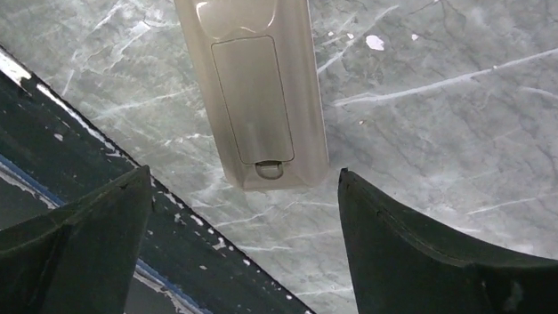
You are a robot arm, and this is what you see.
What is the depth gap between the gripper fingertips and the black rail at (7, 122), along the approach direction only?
5.4 cm

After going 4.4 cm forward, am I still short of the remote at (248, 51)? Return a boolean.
false

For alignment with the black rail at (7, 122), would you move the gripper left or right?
left

